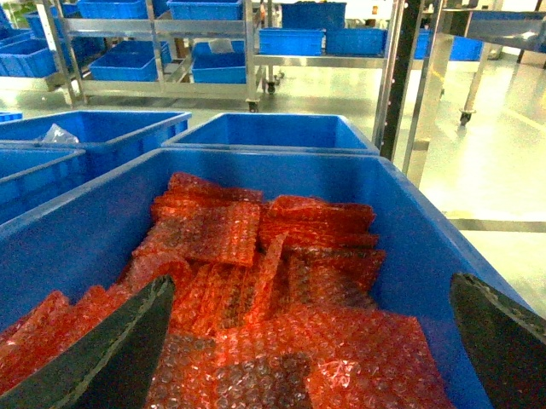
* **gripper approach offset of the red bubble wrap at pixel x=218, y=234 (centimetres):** 26
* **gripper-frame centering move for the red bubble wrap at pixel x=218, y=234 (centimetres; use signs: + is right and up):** [-8, -15]
